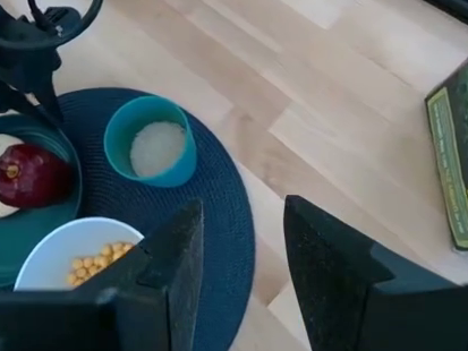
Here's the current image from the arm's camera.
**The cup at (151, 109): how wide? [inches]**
3.2in

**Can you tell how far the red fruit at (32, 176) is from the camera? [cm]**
37.6cm

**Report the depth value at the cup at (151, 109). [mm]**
358mm

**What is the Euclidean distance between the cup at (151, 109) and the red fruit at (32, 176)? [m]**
0.143m

